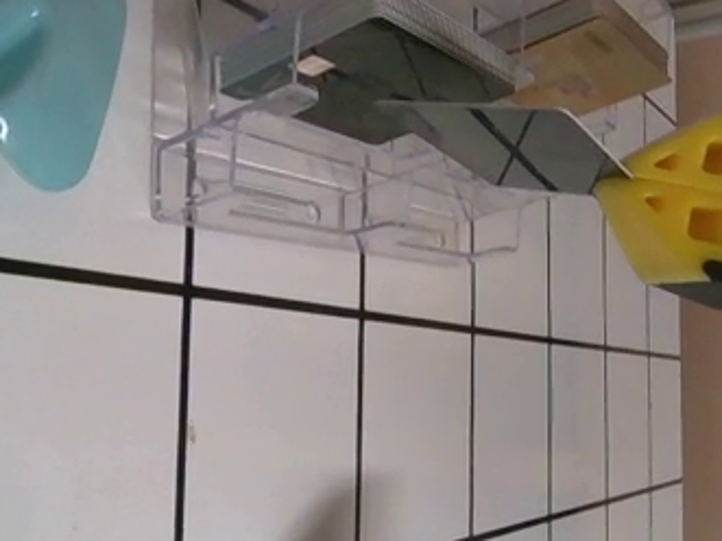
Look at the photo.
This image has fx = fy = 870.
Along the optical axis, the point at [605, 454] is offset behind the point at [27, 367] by 37.4 centimetres.
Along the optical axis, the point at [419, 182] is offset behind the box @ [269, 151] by 8.8 centimetres.
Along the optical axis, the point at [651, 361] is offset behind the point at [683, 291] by 41.5 centimetres.
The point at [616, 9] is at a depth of 30.4 centimetres.
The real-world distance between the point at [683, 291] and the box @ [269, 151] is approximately 13.9 centimetres.
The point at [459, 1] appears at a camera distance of 27.8 centimetres.
